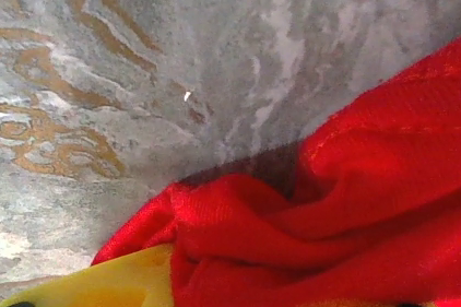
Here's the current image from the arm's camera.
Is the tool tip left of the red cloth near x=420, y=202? Yes.
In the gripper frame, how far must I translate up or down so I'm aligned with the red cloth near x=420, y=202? Up 1.2 inches.
